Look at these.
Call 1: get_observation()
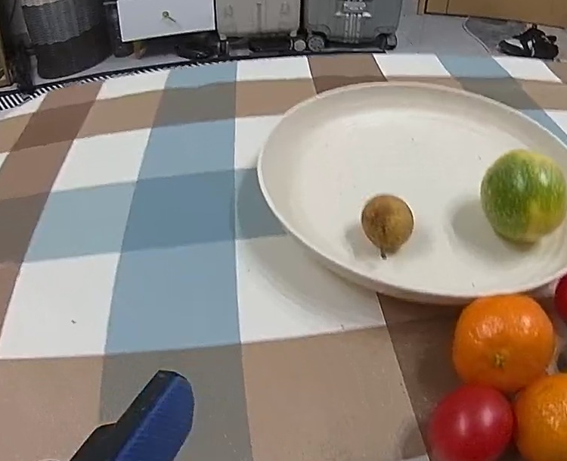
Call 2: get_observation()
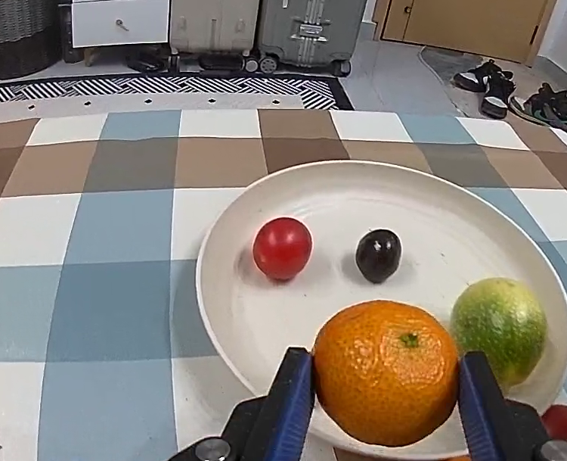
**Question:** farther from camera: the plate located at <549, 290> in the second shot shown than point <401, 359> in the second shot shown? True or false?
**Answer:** true

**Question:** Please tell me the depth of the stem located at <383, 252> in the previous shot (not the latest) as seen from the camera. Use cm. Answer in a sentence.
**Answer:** Looking through the camera, the stem located at <383, 252> in the previous shot (not the latest) is about 22.7 centimetres away.

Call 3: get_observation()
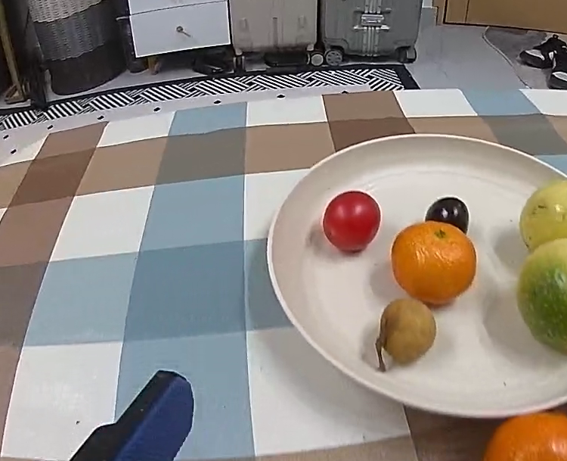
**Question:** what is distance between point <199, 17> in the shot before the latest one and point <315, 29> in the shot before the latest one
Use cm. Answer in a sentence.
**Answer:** Taking depth into account, point <199, 17> in the shot before the latest one and point <315, 29> in the shot before the latest one are 40.7 centimetres apart.

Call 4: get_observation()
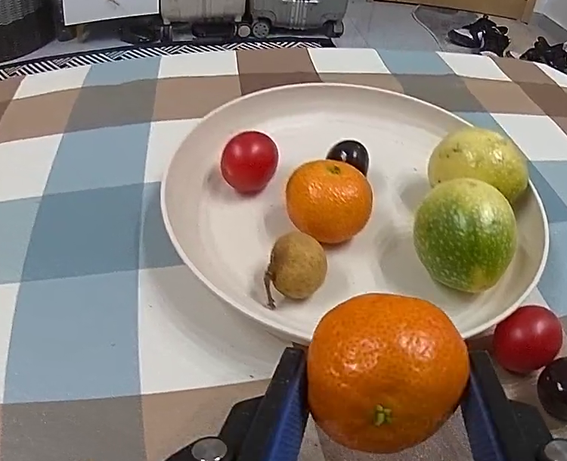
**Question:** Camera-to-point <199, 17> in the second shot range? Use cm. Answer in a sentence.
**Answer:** The depth of point <199, 17> in the second shot is 147.2 centimetres.

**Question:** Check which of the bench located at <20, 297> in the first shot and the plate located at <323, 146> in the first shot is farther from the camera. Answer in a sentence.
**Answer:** Between the bench located at <20, 297> in the first shot and the plate located at <323, 146> in the first shot, the more distant from the lens is the plate.

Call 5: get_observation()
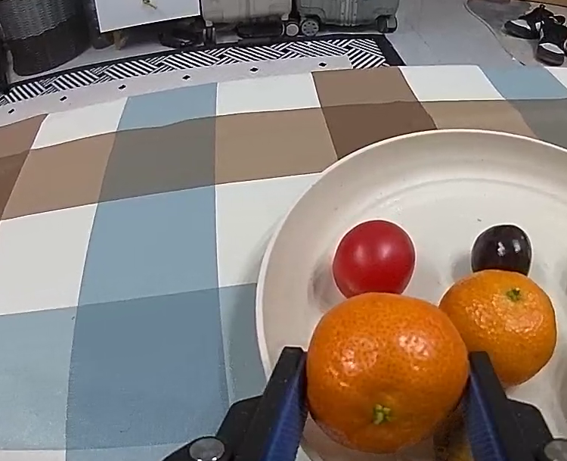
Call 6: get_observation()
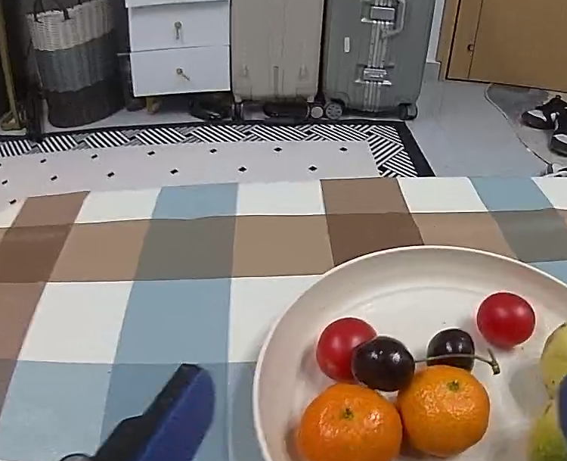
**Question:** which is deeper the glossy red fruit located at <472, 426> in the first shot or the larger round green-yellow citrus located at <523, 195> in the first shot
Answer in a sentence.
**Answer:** Between the glossy red fruit located at <472, 426> in the first shot and the larger round green-yellow citrus located at <523, 195> in the first shot, the greater distance from the camera belongs to the larger round green-yellow citrus.

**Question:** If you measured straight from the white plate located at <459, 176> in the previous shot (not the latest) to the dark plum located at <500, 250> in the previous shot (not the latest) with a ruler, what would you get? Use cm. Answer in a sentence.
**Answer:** Between the white plate located at <459, 176> in the previous shot (not the latest) and the dark plum located at <500, 250> in the previous shot (not the latest), the distance is 6.4 centimetres.

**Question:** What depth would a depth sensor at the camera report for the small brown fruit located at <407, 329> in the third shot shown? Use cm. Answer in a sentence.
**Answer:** Relative to the camera, the small brown fruit located at <407, 329> in the third shot shown sits at a depth of 18.8 centimetres.

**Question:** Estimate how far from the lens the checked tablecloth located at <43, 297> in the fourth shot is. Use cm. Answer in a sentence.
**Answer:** The checked tablecloth located at <43, 297> in the fourth shot sits 20.5 centimetres from the camera.

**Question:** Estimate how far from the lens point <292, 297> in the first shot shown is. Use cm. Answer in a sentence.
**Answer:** Point <292, 297> in the first shot shown appears at a camera distance of 22.2 centimetres.

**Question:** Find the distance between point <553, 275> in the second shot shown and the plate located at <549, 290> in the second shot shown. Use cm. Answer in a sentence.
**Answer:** The direct distance between point <553, 275> in the second shot shown and the plate located at <549, 290> in the second shot shown works out to 1.0 centimetres.

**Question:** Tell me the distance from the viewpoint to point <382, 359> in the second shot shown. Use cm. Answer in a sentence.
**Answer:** The depth of point <382, 359> in the second shot shown is 10.8 centimetres.

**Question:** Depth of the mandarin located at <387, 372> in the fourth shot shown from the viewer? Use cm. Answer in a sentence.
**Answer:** The mandarin located at <387, 372> in the fourth shot shown sits 9.6 centimetres from the camera.

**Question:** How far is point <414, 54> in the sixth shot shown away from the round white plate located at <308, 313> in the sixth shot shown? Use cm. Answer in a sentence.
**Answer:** Taking depth into account, point <414, 54> in the sixth shot shown and the round white plate located at <308, 313> in the sixth shot shown are 144.9 centimetres apart.

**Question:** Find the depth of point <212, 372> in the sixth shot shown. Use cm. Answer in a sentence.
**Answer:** The photo places point <212, 372> in the sixth shot shown at a depth of 23.6 centimetres.

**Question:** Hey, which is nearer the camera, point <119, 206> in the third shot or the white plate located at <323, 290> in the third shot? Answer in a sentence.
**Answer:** Looking at point <119, 206> in the third shot and the white plate located at <323, 290> in the third shot, the camera sits closer to the white plate located at <323, 290> in the third shot.

